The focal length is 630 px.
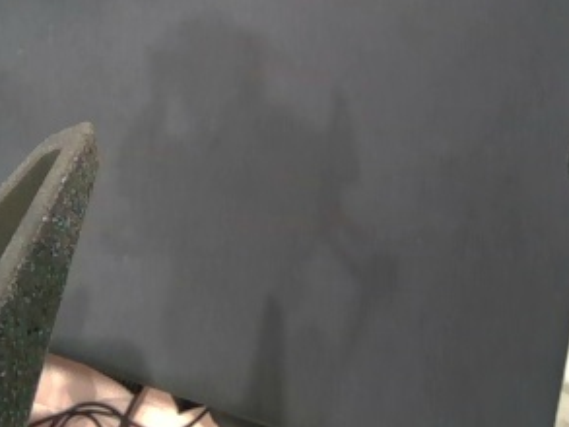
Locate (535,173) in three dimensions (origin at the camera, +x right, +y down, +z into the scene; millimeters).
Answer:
(161, -26, 405)

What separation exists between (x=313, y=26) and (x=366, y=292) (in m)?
0.16

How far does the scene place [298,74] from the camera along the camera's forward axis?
0.36 metres

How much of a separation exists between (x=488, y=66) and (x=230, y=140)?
7.08 inches

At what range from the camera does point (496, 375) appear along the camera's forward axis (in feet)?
1.25

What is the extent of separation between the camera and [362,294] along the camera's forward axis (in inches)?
14.20

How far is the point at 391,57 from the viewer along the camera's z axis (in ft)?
1.26

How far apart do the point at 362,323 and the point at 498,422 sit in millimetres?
104

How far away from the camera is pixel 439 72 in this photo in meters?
0.39

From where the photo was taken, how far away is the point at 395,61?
15.11 inches

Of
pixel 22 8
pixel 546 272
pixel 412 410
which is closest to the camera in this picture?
pixel 22 8

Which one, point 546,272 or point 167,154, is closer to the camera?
point 167,154

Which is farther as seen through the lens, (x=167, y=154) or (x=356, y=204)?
(x=356, y=204)

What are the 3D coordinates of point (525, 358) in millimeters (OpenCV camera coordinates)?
(146, 87, 389)

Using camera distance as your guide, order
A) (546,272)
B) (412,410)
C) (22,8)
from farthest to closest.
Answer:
(546,272), (412,410), (22,8)

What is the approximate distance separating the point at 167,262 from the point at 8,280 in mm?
246

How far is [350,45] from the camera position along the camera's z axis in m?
0.38

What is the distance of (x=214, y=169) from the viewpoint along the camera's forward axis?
34.2 cm

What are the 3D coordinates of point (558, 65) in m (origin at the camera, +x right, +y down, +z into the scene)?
(0.185, -0.101, 0.420)

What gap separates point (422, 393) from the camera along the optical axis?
14.41 inches

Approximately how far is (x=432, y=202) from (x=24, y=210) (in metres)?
0.31

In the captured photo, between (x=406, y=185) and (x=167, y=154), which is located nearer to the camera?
(x=167, y=154)

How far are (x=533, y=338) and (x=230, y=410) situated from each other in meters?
0.19
